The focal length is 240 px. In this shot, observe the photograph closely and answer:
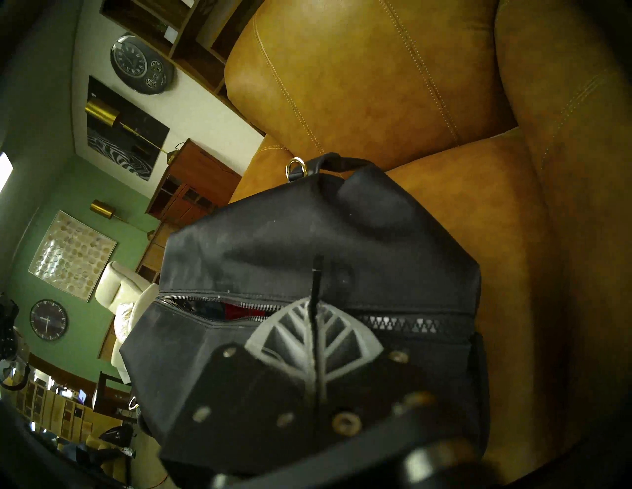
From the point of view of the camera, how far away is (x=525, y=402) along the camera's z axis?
0.179 m

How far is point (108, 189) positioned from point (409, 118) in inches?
180.30

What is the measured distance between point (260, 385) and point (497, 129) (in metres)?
0.533

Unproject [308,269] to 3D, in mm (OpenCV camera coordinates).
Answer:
(-3, 17, 136)

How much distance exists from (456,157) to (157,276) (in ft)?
13.389

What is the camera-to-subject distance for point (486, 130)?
1.287 feet

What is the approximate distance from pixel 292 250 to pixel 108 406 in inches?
124.74

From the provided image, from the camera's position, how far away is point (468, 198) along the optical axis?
0.322m

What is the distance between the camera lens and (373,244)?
118mm

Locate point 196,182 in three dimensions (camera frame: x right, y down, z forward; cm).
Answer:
(-120.3, -59.2, 240.1)

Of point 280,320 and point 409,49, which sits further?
point 409,49

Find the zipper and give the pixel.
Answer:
[411, 326]

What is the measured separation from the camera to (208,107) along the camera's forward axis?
6.358 ft

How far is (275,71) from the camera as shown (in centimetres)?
52.3

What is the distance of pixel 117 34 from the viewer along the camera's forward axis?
134.7 cm

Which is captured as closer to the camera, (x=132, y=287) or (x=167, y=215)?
(x=132, y=287)

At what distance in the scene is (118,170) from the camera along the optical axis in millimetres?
3257

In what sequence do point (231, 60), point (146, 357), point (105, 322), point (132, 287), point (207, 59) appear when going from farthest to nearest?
1. point (105, 322)
2. point (132, 287)
3. point (207, 59)
4. point (231, 60)
5. point (146, 357)
